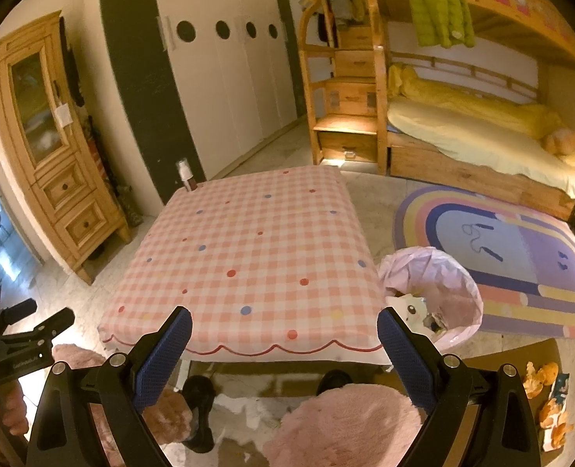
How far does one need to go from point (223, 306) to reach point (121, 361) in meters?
0.26

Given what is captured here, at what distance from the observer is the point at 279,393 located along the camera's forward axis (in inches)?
22.09

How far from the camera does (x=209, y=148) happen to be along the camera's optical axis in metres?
1.48

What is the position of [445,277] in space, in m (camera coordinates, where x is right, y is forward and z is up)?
(0.400, 0.503, -0.107)

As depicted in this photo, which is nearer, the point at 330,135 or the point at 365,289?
the point at 365,289

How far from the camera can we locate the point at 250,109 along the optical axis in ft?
5.77

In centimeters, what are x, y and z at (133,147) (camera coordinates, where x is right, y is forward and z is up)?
(-81.9, 103.0, 46.9)

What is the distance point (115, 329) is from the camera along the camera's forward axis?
297mm

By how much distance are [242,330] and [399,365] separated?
23.0cm

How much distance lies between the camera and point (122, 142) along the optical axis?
1.04m

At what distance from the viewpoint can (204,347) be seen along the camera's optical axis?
27.6 centimetres

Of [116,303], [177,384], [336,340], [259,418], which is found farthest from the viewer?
[177,384]

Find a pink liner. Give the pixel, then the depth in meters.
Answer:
(435,291), 0.541 meters

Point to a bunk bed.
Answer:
[475, 128]

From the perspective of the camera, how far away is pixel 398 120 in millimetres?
1107

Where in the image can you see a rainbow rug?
[514, 252]

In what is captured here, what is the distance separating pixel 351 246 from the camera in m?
0.38

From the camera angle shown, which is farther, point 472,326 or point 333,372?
point 333,372

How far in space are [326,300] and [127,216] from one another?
60.65 inches

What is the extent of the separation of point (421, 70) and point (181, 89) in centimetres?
225.0
